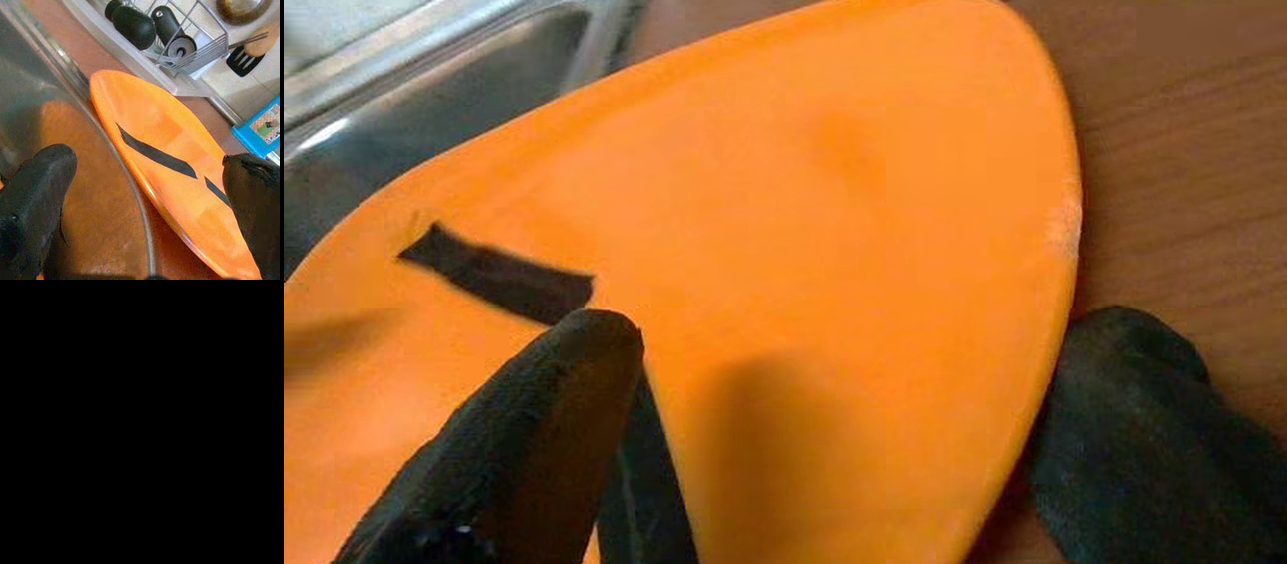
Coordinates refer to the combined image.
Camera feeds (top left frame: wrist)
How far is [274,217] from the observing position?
0.071 metres

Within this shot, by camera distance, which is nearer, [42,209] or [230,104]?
[42,209]

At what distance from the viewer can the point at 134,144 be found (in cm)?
17.6

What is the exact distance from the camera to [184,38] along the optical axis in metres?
0.456

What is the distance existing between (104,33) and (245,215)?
0.295m

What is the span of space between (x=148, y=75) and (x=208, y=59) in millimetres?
237

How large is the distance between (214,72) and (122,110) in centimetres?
57.9

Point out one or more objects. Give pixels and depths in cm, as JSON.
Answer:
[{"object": "plate", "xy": [172, 175], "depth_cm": 18.6}]

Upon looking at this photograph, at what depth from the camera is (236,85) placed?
2.224 feet

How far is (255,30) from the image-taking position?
0.624m

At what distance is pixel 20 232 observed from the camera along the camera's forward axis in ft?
0.191

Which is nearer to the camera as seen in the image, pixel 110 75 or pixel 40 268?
pixel 40 268

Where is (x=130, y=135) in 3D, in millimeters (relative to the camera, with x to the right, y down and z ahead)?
(-8, -3, 182)

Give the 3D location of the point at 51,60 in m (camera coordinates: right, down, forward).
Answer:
(-0.073, -0.066, 0.190)

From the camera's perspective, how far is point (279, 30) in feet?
1.882

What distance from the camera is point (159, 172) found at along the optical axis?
0.170 m

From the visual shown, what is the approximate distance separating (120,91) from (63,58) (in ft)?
0.195

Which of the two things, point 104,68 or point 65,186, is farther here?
point 104,68
